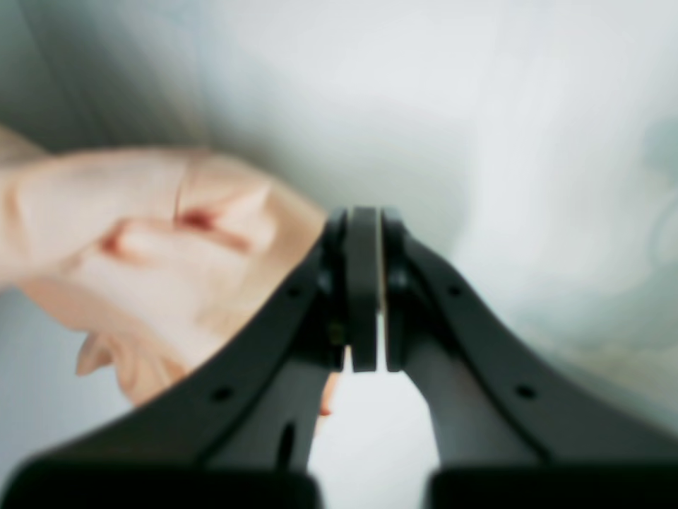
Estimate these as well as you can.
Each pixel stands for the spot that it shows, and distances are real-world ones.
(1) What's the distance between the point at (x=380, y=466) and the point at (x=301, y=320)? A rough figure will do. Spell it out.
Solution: fifty-six centimetres
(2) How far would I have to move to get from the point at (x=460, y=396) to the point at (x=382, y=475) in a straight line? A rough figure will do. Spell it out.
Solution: fifty-six centimetres
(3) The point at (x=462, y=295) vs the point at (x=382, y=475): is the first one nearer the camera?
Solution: yes
